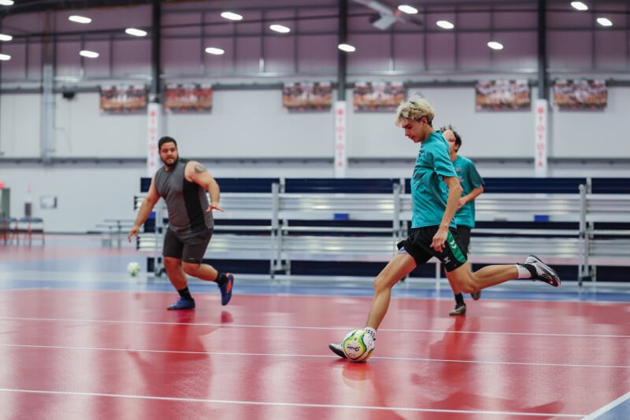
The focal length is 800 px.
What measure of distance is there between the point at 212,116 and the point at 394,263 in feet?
94.3

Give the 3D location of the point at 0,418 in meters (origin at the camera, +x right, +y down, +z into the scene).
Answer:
(-1.69, 1.12, 4.32)

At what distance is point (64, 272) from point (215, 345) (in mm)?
9470

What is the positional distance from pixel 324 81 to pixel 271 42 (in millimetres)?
2827

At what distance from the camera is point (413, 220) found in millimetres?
6344

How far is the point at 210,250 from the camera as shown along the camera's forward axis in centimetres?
1409

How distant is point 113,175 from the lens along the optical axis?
36.0m

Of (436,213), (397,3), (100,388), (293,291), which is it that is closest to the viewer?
(100,388)

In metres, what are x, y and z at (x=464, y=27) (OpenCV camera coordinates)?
(5.89, -7.19, 31.72)

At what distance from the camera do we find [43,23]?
36031 mm

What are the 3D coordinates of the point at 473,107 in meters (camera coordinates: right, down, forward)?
(6.29, -4.07, 31.88)

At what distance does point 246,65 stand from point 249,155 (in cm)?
375

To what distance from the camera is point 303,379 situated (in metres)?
5.47

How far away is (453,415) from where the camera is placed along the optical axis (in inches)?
175

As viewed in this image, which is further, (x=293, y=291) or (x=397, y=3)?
(x=397, y=3)

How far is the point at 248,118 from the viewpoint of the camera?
111 feet

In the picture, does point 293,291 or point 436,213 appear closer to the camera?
point 436,213

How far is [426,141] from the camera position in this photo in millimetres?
6297

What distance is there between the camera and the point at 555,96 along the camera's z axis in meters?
31.0

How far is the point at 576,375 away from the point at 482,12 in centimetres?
2775

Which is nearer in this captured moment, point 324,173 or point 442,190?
point 442,190

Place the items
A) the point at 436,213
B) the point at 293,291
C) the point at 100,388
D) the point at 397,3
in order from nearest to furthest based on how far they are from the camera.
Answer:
1. the point at 100,388
2. the point at 436,213
3. the point at 293,291
4. the point at 397,3

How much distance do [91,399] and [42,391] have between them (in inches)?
16.5
